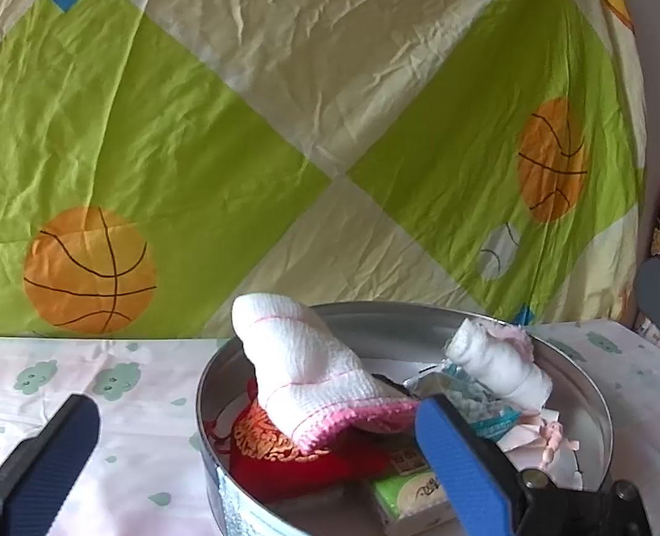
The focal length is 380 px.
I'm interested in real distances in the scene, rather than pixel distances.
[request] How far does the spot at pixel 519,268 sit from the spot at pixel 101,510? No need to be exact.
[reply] 0.50 m.
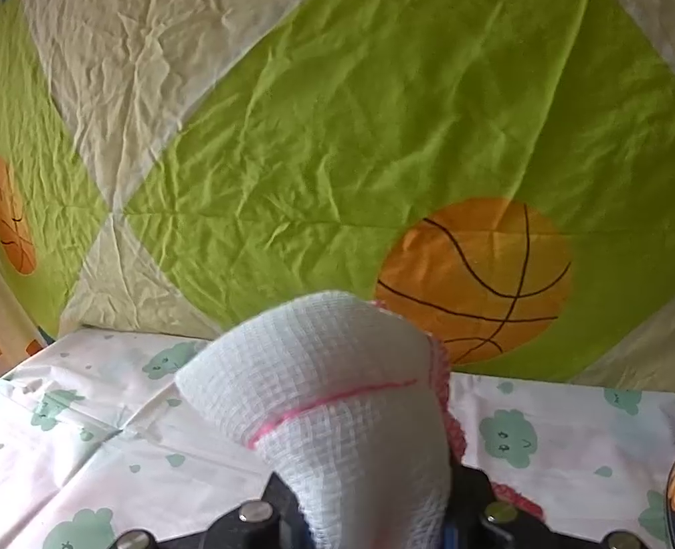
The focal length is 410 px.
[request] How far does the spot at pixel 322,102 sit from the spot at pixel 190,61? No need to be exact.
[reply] 0.12 m.
